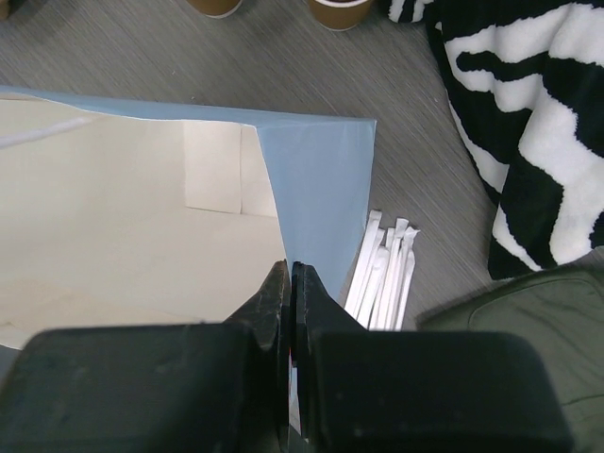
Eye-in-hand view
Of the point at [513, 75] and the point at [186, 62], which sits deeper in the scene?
The point at [186, 62].
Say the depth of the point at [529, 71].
Around 27.6 cm.
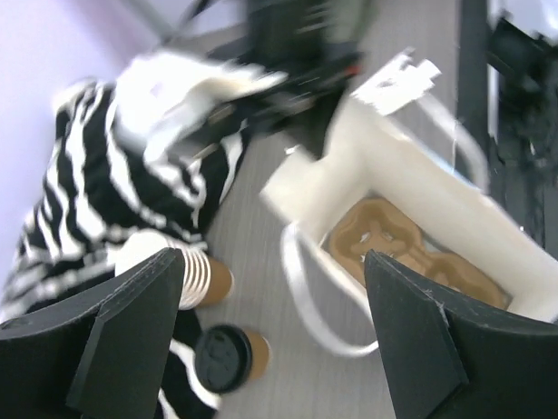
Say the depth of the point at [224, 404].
Around 54.1 cm.
